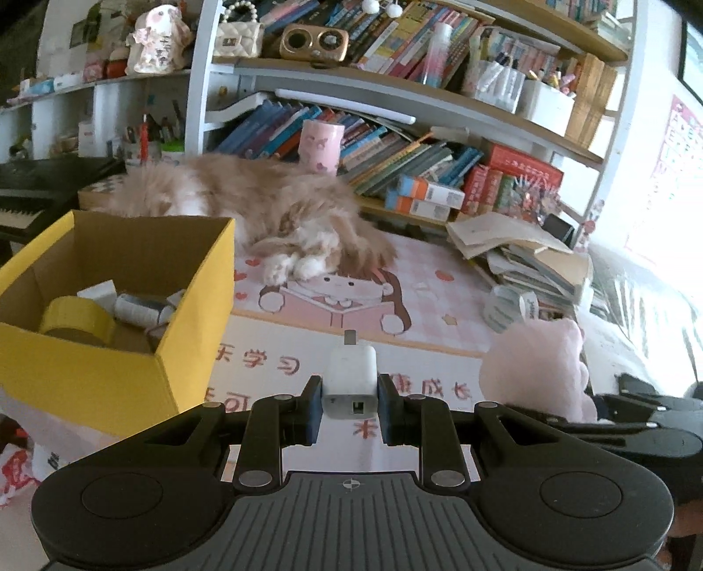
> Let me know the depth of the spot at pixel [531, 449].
0.064 m
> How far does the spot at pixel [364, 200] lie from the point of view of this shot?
0.730 m
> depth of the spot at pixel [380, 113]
0.637 m
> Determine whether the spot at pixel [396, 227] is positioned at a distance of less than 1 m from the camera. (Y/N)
Y
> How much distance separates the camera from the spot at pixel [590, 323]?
0.441 m
